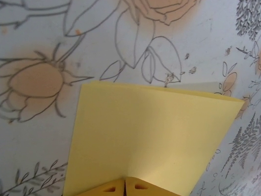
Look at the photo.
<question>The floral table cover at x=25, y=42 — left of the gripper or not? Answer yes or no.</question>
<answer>Yes</answer>
